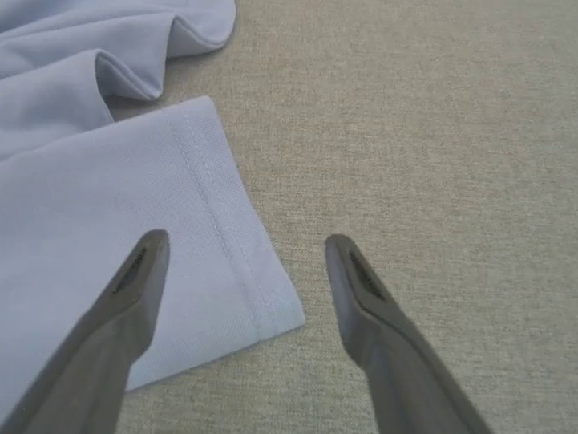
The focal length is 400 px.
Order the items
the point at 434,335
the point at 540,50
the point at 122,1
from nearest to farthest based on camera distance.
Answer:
the point at 434,335 < the point at 122,1 < the point at 540,50

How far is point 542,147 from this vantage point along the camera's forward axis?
22.1 centimetres

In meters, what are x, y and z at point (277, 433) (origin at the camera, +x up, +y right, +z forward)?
(-0.076, -0.004, 0.142)

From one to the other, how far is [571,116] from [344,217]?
0.496ft

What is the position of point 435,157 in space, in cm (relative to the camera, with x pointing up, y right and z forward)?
(3.0, 7.3, 20.9)

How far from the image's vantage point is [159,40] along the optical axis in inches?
8.27

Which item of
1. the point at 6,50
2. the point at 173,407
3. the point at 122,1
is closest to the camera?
the point at 173,407

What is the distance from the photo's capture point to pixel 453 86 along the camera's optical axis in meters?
0.239

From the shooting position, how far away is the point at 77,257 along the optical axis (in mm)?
161

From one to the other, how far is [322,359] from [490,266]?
0.275 feet

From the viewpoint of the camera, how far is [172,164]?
0.588ft

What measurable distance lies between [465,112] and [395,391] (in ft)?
0.636

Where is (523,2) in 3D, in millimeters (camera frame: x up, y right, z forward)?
(158, 171, 306)

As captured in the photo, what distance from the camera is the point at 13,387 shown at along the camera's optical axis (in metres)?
0.137

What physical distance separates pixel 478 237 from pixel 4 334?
0.206m

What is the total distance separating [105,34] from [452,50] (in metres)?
0.209

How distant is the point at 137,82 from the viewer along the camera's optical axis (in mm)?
203

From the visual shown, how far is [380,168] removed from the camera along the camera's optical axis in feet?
0.661

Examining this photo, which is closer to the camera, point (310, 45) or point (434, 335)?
point (434, 335)

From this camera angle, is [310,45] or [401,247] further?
[310,45]

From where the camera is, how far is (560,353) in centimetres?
16.8

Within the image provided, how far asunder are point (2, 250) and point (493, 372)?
0.205 metres

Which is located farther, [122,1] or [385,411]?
[122,1]
